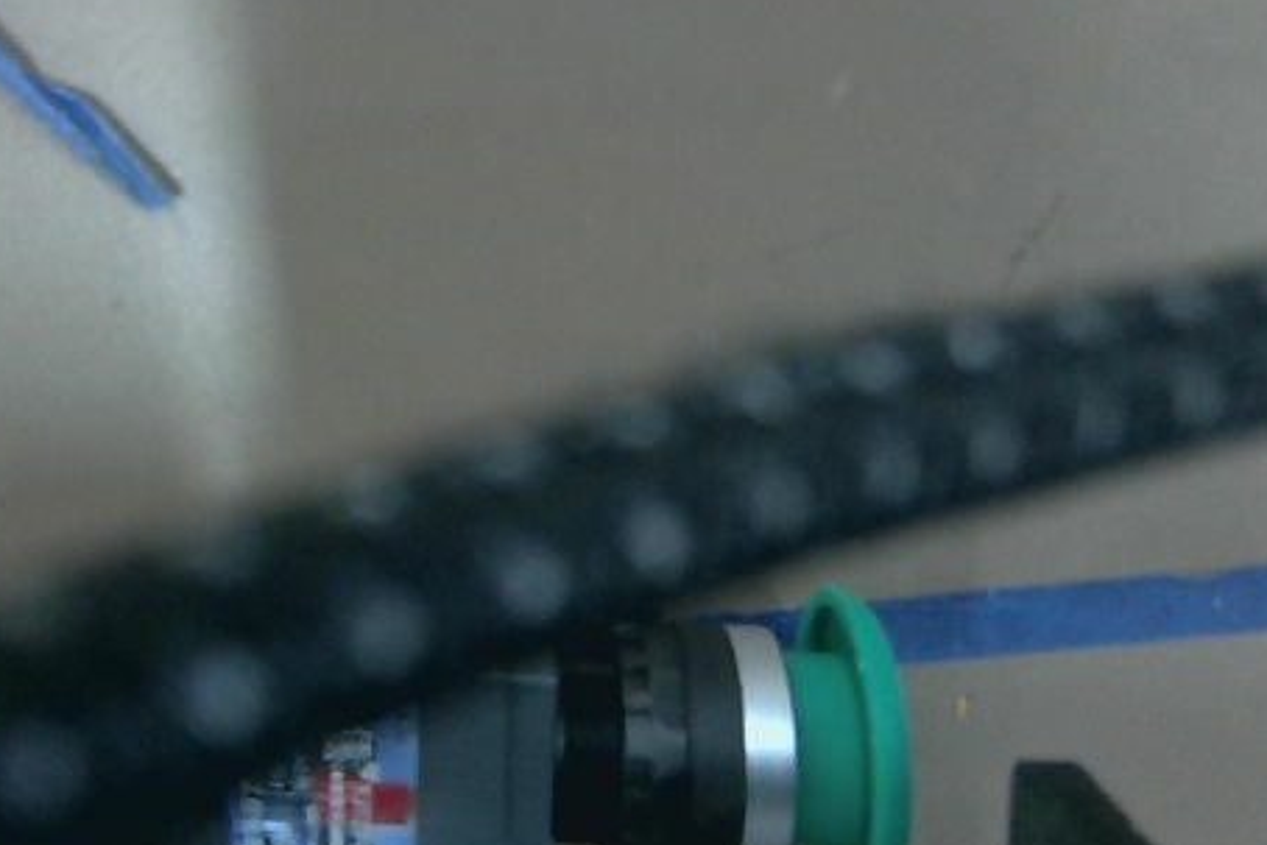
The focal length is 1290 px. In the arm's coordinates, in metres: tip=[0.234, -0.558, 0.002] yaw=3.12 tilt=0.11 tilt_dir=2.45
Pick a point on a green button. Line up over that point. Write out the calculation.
Green button: at (833, 762)
Where the gripper would land: (604, 798)
Offset right in the picture ≈ 0.022 m
Offset up in the picture ≈ 0.013 m
Picture right, in the arm's axes = (cos(yaw), sin(yaw)) = (cos(3.12), sin(3.12)) = (-1.000, 0.022)
Picture up, in the arm's axes = (-sin(yaw), cos(yaw)) = (-0.022, -1.000)
Move = offset right × picture right + offset up × picture up = 0.022 × (-1.000, 0.022) + 0.013 × (-0.022, -1.000) = (-0.022, -0.013) m
Goal = tip + move = (0.234, -0.558) + (-0.022, -0.013) = (0.212, -0.571) m
Length of the move = √((-0.022)² + (-0.013)²) = 0.026 m
Lined up already (within 0.02 m)? 0.026 ≥ 0.02, so no
